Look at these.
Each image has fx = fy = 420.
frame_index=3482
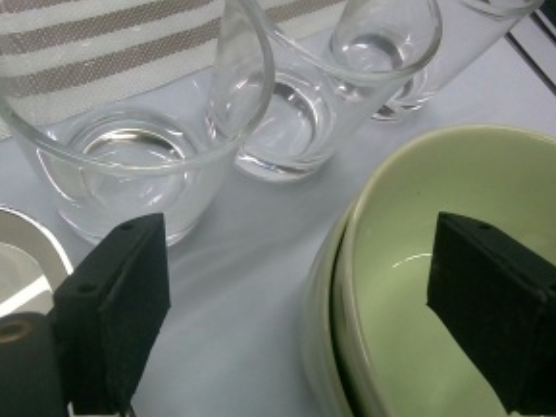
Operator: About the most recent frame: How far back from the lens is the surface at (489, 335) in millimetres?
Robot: 84 mm
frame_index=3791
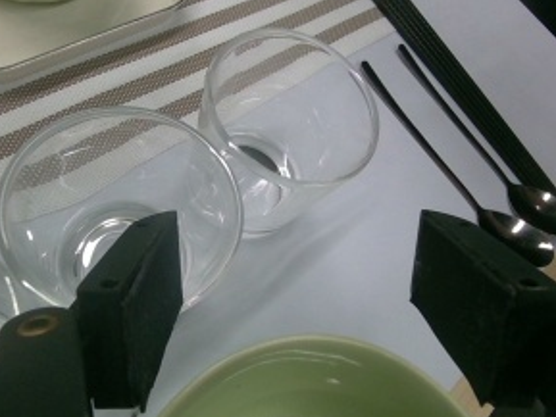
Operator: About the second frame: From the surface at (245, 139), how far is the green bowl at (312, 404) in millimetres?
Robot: 149 mm
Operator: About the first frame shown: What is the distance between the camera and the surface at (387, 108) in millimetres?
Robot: 240 mm
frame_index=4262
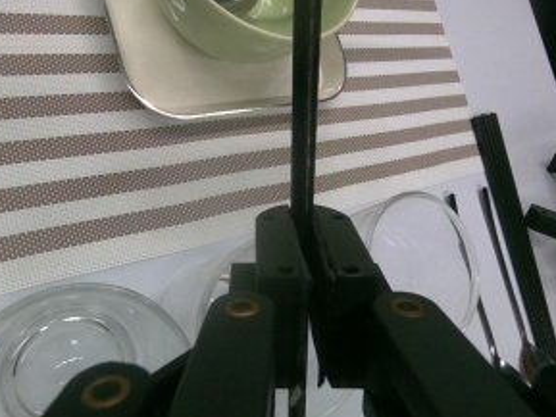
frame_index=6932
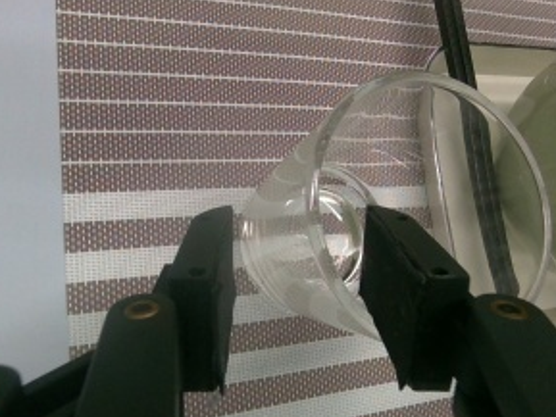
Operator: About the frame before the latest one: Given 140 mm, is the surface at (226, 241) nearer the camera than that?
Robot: no
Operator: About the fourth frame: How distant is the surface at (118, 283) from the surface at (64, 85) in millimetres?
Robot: 81 mm
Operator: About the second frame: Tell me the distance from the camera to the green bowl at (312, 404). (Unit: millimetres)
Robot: 169 mm
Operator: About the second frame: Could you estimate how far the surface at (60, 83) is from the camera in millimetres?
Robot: 224 mm
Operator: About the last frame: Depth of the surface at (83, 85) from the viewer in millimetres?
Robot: 164 mm
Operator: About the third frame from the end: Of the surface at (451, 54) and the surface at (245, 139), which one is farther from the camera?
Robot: the surface at (451, 54)
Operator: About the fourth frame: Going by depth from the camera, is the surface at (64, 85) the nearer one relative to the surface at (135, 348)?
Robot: no
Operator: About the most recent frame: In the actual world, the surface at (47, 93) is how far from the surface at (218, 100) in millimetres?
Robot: 68 mm
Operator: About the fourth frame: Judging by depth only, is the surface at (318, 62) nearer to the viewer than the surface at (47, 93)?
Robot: no
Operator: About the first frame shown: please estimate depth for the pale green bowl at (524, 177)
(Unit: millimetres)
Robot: 153 mm
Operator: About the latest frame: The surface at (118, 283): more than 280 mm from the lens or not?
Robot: no
